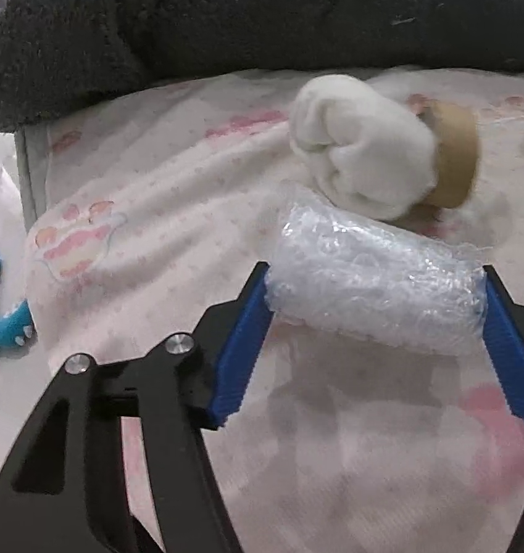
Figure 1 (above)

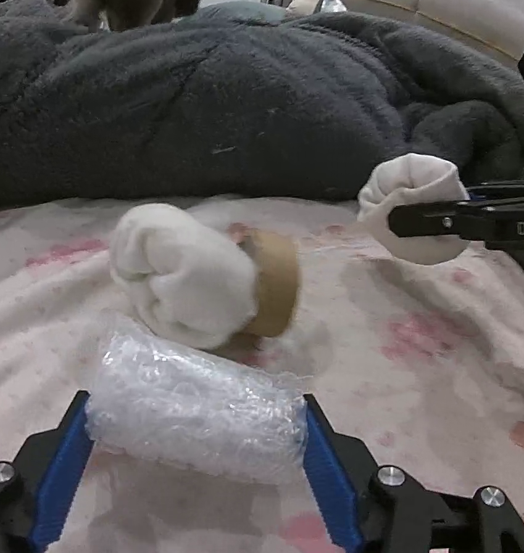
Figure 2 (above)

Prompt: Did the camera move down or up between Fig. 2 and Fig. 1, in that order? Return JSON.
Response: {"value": "down"}

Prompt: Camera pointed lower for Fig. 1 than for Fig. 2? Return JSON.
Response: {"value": "yes"}

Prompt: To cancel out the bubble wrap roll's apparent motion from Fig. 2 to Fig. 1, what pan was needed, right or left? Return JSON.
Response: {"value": "right"}

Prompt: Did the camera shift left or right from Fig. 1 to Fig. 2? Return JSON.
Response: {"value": "right"}

